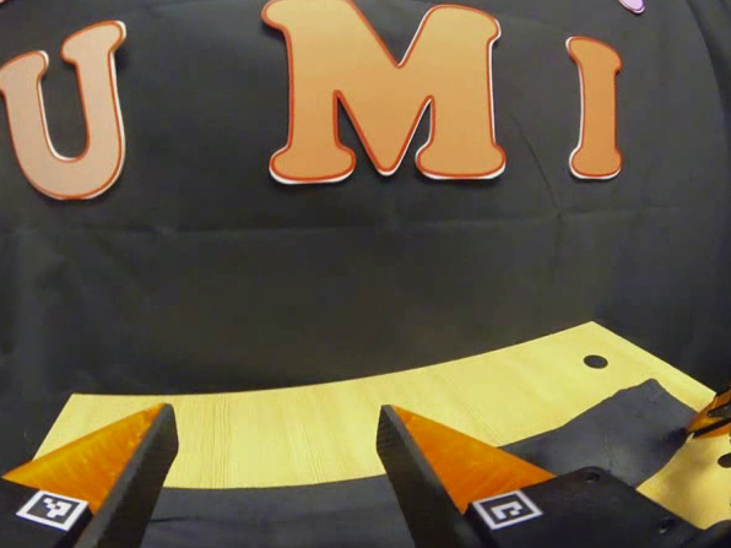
which is deeper the spot at x=503, y=506 or the spot at x=60, y=283
(a) the spot at x=60, y=283
(b) the spot at x=503, y=506
a
Estimate depth: the spot at x=136, y=424.
(a) 0.43m
(b) 0.22m
(c) 0.12m
(d) 0.06m
c
How much farther than the spot at x=293, y=502 is the spot at x=160, y=340 from the camera?
(a) 0.08m
(b) 0.30m
(c) 0.16m
(d) 0.05m
c
Could you estimate how far the spot at x=447, y=118 is from the camera?
(a) 0.56m
(b) 0.30m
a
What depth does the camera see the spot at x=307, y=58 at?
(a) 1.43m
(b) 0.47m
(c) 0.82m
b
Estimate the real-world distance between the spot at x=160, y=340 and the spot at x=307, y=58.
(a) 0.29m
(b) 0.56m
b
